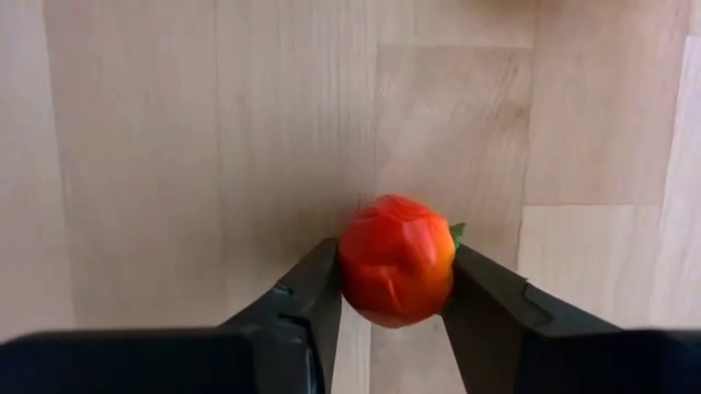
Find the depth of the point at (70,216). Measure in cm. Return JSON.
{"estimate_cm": 10.4}
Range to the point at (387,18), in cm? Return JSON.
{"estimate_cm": 10.2}
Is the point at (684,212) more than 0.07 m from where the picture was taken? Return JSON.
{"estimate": true}
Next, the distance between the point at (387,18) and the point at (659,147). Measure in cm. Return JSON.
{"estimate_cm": 9.5}
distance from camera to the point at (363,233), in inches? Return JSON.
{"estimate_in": 3.4}
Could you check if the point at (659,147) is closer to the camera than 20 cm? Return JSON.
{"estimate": true}
